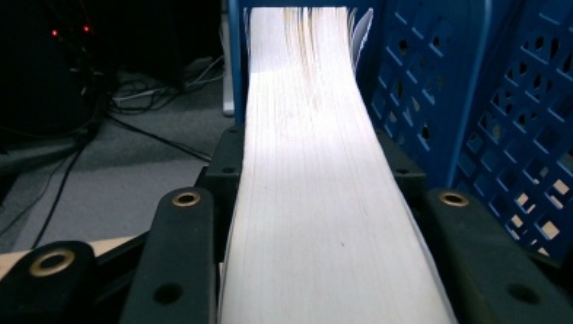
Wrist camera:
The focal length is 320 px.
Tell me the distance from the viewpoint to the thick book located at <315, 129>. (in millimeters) approximately 98 millimeters
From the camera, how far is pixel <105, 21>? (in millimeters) approximately 1561 millimeters
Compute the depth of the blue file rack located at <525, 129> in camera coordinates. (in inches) approximately 7.1 inches
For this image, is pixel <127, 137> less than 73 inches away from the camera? yes
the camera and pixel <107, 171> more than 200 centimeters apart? no
